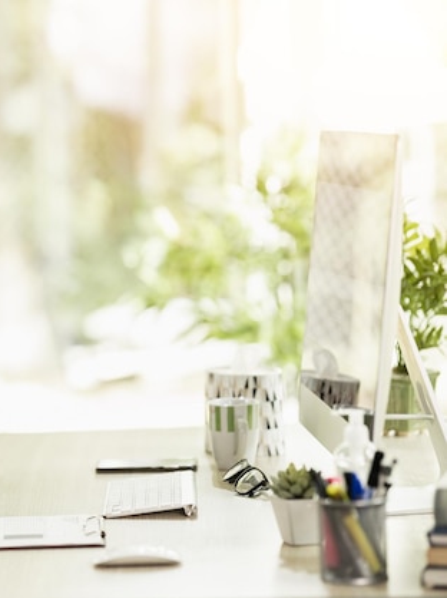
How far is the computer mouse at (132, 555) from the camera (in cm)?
289.5
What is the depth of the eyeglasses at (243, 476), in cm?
328.4
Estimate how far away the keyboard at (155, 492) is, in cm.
325.0
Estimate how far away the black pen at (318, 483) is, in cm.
280.3
